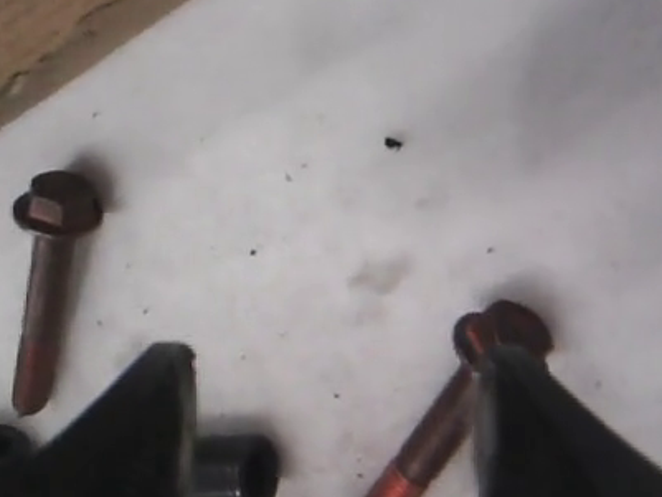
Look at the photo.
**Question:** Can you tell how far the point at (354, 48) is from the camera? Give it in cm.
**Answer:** 16.5 cm, roughly.

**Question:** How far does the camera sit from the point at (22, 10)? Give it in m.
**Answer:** The camera is 0.192 m from the point at (22, 10).

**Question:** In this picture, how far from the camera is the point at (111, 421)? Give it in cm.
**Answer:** About 9.2 cm from the camera.

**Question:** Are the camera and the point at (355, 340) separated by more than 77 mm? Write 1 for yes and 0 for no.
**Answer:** 1

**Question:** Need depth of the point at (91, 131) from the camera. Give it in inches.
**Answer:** Around 7.8 in.

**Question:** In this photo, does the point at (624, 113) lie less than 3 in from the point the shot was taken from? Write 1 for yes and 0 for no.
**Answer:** 0

